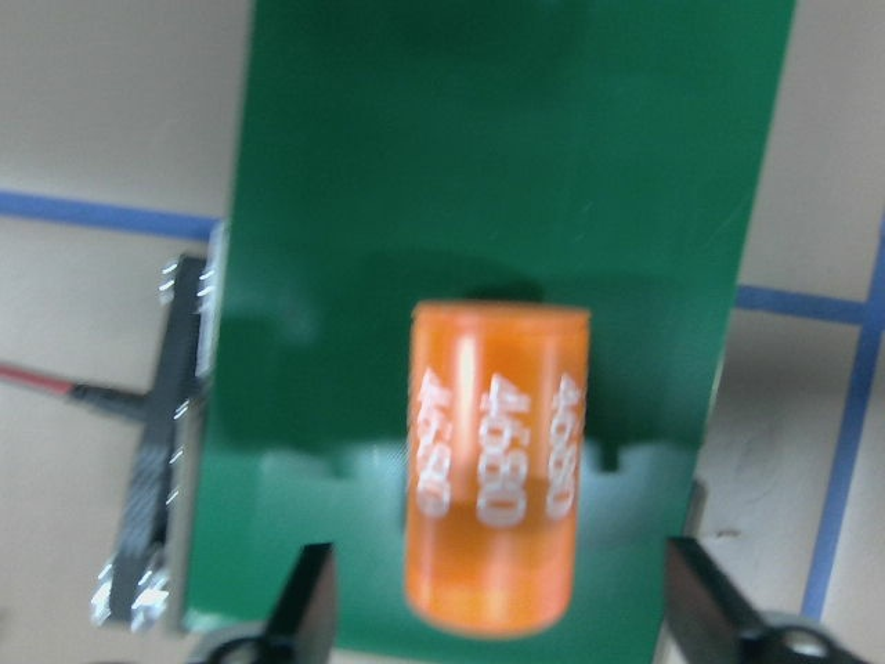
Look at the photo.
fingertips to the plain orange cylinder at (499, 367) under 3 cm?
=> no
